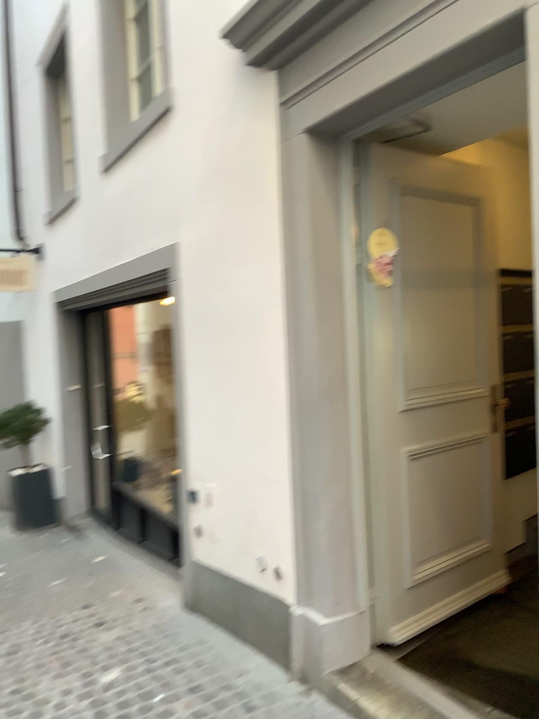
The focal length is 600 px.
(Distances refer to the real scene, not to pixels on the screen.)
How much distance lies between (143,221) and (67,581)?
107 inches

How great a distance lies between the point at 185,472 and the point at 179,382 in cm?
58

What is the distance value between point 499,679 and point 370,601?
60 centimetres

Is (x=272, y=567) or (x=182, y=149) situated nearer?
(x=272, y=567)

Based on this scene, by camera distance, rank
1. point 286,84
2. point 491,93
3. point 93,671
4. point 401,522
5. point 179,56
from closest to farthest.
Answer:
point 491,93 < point 286,84 < point 401,522 < point 93,671 < point 179,56

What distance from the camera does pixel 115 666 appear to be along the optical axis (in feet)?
9.89

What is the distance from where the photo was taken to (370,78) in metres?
2.14

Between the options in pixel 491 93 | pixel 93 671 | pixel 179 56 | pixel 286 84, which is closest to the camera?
pixel 491 93

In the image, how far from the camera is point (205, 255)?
332 centimetres

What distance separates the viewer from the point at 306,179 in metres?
2.54

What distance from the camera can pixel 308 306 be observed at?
8.36 ft

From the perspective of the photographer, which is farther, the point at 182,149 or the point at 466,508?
the point at 182,149

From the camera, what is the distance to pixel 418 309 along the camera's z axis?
2.86 m

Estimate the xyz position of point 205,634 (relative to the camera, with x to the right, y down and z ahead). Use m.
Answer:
(-0.35, 1.55, 3.28)

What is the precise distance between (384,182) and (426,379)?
950 millimetres

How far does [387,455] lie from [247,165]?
5.00 ft

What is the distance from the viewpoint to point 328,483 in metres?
2.61

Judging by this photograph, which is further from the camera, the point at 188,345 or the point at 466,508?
the point at 188,345

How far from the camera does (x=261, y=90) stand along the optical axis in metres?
2.76

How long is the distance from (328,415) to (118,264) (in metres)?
2.62

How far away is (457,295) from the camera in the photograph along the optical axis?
3055mm

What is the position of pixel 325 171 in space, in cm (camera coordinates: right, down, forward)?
(24, -76, 253)

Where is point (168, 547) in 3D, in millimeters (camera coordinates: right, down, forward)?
(-816, 1602, 4887)
